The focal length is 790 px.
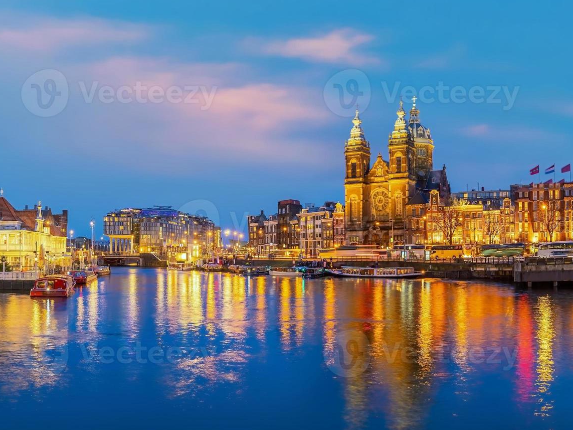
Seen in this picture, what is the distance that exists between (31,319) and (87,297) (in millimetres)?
22123

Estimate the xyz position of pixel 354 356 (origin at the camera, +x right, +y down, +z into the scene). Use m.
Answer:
(2.95, 6.16, 34.46)

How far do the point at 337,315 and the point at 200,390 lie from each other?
84.6 feet

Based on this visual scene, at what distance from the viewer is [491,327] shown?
147ft

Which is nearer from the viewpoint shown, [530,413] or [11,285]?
[530,413]

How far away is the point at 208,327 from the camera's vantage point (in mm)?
46325

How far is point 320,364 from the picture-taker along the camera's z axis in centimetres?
3277

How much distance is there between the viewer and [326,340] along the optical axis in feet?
131

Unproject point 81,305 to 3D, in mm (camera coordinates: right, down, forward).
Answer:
(-15845, 7010, 60840)

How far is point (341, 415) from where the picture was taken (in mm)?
24150

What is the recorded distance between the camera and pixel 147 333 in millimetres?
43298

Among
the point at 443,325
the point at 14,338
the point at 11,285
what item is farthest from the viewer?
the point at 11,285

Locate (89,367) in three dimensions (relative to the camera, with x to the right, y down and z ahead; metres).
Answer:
(-8.03, 6.20, 32.10)

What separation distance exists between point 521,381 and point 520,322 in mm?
19312

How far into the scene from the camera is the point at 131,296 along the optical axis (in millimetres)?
72812

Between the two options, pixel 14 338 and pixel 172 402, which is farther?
pixel 14 338

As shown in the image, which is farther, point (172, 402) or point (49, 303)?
point (49, 303)

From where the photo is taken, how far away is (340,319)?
1971 inches

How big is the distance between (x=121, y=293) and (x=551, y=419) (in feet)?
194

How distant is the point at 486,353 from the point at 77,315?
94.8ft

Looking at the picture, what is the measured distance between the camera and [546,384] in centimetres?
2857

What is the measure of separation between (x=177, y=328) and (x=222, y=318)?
6755mm

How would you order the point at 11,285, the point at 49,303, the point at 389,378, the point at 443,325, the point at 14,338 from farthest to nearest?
the point at 11,285 > the point at 49,303 > the point at 443,325 > the point at 14,338 > the point at 389,378
